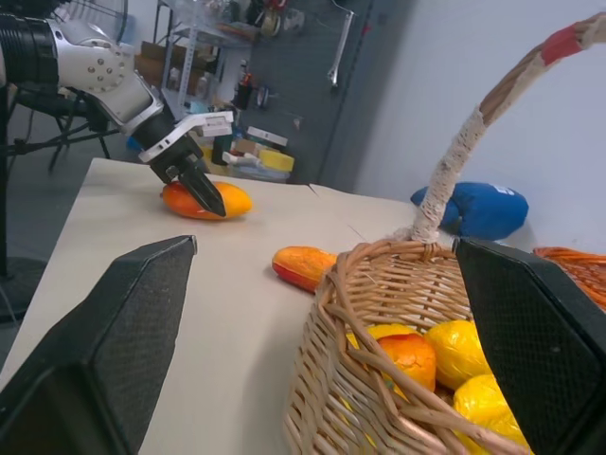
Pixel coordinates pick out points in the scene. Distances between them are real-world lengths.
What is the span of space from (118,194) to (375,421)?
0.46 meters

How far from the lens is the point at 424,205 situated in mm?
282

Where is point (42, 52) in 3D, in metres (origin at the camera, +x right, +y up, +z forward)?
(-0.227, 0.155, 0.330)

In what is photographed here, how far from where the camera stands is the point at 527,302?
0.07 meters

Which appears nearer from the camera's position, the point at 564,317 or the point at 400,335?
the point at 564,317

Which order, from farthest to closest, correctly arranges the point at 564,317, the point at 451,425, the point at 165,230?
the point at 165,230 > the point at 451,425 > the point at 564,317

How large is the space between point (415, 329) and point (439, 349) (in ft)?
0.12

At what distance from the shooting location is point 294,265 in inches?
15.18

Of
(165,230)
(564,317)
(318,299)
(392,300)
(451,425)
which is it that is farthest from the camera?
(165,230)

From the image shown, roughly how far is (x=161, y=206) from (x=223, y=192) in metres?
0.09

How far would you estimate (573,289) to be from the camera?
67 mm

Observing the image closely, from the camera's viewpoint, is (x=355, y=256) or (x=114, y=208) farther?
(x=114, y=208)

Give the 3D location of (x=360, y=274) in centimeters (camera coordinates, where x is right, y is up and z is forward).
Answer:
(4.6, -3.5, 26.9)

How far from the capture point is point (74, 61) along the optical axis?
0.34 m

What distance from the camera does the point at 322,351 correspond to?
0.600 feet

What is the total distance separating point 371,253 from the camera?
0.871 ft

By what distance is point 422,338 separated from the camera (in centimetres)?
26.2

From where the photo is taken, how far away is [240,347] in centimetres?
28.6

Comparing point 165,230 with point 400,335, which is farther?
point 165,230

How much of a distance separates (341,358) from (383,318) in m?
0.15

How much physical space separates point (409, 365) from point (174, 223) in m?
0.33

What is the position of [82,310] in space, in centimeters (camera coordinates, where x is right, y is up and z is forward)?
(-3.5, -1.4, 6.1)

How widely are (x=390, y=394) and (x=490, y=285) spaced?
0.07 m
